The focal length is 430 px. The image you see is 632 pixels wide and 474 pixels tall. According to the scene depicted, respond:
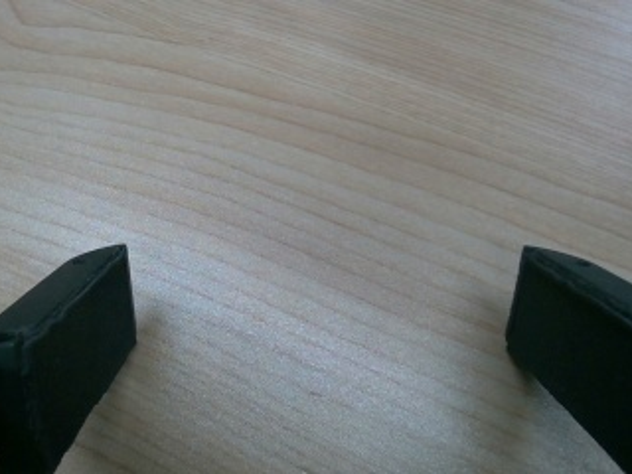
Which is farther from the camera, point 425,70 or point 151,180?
point 425,70

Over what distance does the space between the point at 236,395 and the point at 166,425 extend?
0.053ft

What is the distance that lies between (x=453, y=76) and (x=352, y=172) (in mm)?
52

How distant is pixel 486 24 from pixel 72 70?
0.470 ft

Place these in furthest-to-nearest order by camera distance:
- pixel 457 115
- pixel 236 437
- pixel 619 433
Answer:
1. pixel 457 115
2. pixel 236 437
3. pixel 619 433

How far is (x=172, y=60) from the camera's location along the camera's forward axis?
140 millimetres

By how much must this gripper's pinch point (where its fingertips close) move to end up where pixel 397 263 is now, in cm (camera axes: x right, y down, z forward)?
(2.1, 0.0, 0.0)

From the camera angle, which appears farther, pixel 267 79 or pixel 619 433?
pixel 267 79

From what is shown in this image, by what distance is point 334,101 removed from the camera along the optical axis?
13.5 centimetres

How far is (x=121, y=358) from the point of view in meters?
0.085

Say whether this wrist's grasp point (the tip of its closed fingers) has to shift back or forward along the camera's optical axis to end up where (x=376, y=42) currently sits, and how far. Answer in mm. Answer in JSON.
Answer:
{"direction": "forward", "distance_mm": 36}

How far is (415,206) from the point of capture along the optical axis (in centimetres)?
12.0

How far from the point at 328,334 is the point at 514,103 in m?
0.095

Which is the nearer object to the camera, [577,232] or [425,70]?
[577,232]

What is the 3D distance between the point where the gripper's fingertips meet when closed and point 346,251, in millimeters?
8

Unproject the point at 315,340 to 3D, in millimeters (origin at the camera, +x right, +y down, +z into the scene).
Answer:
(0, 25, 102)

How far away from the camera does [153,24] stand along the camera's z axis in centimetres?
14.7

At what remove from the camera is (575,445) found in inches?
3.79

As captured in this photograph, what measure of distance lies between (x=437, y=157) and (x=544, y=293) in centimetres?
5.9

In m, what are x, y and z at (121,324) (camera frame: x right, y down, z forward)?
(-0.037, 0.017, 0.079)

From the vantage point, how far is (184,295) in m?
0.105

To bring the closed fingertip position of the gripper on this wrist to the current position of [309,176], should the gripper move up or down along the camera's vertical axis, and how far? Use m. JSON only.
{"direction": "up", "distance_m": 0.024}

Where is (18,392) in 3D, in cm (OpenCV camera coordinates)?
(-3.9, 2.0, 5.3)

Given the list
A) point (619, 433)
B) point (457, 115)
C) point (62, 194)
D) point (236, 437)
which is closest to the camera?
point (619, 433)

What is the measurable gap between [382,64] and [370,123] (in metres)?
0.026

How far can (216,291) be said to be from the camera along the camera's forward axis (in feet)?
0.349

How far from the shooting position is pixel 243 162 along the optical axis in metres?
0.123
